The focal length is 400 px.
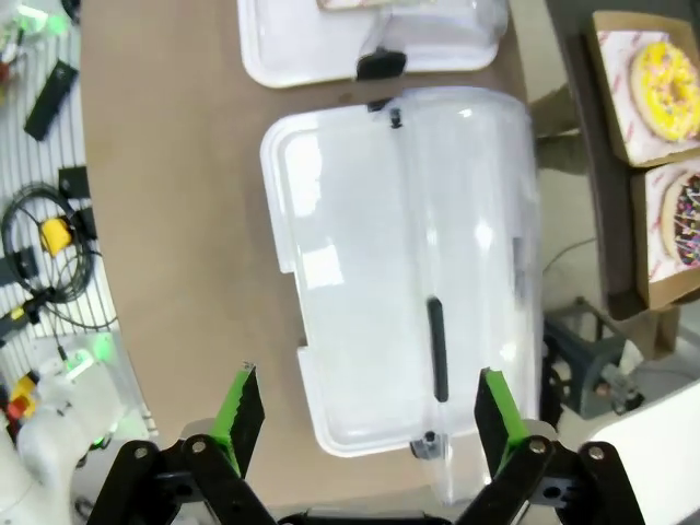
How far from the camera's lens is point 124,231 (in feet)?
1.52

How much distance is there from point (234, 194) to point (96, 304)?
0.41m

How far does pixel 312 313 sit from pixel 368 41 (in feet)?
1.13

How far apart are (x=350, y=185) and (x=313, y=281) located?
126mm

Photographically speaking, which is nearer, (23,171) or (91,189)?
(91,189)

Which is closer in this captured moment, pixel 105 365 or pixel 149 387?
pixel 149 387

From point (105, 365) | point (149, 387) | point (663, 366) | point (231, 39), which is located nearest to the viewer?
point (231, 39)

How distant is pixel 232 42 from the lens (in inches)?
16.35

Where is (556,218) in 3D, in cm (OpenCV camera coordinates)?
(80.1, -21.1, 143.9)

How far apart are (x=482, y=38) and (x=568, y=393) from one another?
4.092ft

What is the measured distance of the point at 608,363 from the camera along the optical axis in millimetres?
1109

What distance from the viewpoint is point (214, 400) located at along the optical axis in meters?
0.53

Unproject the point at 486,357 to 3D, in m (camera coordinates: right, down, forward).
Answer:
(0.184, 0.121, 0.530)

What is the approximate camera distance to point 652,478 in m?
0.66

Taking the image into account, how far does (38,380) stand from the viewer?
643 millimetres

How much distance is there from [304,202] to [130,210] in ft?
0.76

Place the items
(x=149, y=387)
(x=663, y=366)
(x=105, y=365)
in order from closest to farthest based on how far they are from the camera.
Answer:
(x=149, y=387)
(x=105, y=365)
(x=663, y=366)

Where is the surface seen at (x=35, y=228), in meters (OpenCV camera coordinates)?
(-0.612, -0.082, 0.581)

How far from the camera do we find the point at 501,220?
48.8 cm

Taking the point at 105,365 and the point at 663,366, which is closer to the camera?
the point at 105,365

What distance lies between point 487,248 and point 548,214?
1126mm

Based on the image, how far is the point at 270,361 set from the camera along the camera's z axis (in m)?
0.52

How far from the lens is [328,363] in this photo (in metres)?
0.52
